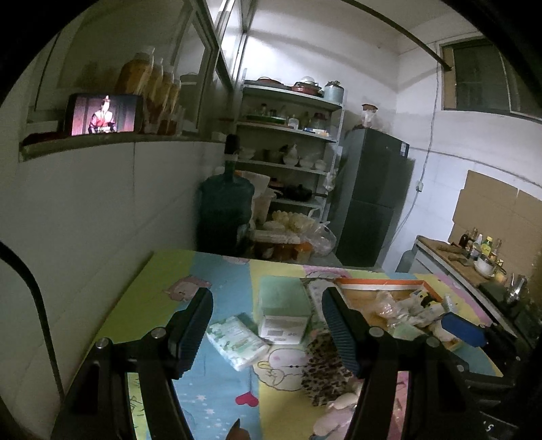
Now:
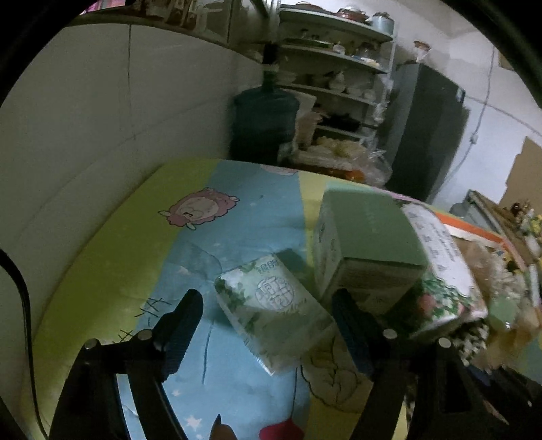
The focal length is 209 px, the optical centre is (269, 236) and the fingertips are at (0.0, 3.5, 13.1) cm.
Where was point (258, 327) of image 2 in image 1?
[229, 347]
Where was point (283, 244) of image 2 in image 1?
[240, 310]
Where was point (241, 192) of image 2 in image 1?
[212, 278]
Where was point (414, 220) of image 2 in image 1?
[314, 290]
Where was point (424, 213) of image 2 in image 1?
[324, 284]
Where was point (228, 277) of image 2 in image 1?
[213, 326]
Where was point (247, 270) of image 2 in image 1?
[222, 323]
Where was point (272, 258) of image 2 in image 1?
[234, 317]
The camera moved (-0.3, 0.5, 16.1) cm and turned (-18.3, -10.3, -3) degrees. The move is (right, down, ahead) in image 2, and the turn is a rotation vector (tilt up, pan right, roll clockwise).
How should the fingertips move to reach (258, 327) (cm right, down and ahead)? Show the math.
In image 1: (229, 347)
Lens distortion: too large to triangulate
Depth by eye ~ 11.3 cm
Right of the camera ~ -0.6 cm
Down from the camera ~ 5.3 cm
From the fingertips = (right, down, depth) - fingertips = (-0.6, 5.3, 11.3) - (0.0, 3.5, 13.1) = (-0.6, 1.8, -1.8) cm
Would closing now pinch that exact spot? maybe
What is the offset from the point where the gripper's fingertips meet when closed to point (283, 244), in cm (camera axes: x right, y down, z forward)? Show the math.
In image 1: (240, 310)
Lens distortion: small
With the camera's turn undone = (240, 310) rotated by (18.3, 10.3, 3) degrees = (277, 239)
Shift in x = 277 - 283 = -6 px, too small to triangulate
Depth by eye ~ 20.0 cm
Right of the camera = (x - centre x) * depth / focal length = (283 - 269) * 20.0 / 209 = 1.3 cm
Down from the camera = (y - centre y) * depth / focal length = (244 - 236) * 20.0 / 209 = 0.8 cm
From the fingertips = (right, down, depth) - fingertips = (1.3, 0.8, 20.0) - (0.0, 3.5, 13.1) = (1.3, -2.7, 6.9) cm
Would closing now pinch that exact spot? no
